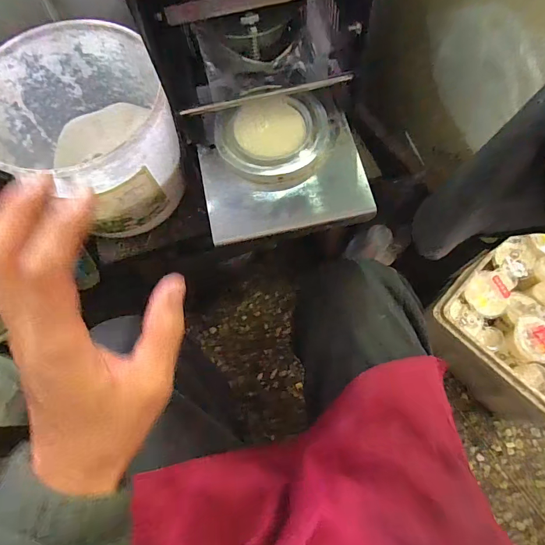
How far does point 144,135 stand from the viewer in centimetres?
40.8

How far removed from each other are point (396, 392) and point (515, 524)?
639mm

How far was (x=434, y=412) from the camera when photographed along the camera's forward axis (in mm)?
436

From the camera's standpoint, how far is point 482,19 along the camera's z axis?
0.437 metres

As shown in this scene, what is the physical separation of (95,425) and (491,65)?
54.4cm

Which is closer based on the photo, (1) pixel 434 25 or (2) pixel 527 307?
(1) pixel 434 25

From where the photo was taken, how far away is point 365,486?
39.0 cm

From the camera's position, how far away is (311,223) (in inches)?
16.39

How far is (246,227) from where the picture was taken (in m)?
0.421

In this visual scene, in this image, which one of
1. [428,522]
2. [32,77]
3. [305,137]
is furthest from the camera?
[32,77]

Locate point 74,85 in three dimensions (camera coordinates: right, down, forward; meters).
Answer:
(-0.263, -0.250, 0.529)

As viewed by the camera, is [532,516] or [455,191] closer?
[455,191]

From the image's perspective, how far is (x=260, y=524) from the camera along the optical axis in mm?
416

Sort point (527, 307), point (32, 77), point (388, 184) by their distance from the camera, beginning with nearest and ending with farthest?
point (32, 77) → point (388, 184) → point (527, 307)

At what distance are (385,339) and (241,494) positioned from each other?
0.754 ft

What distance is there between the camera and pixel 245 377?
88.1 centimetres

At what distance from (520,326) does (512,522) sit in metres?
0.409

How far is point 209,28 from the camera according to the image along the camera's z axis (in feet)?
1.328

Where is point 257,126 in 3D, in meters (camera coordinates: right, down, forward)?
(-0.017, -0.169, 0.454)

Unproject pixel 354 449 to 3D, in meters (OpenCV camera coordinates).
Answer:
(0.086, 0.182, 0.404)

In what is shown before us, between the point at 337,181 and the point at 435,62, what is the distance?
0.242 m

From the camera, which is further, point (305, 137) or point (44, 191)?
point (305, 137)

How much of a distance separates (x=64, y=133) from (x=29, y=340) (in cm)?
44.0
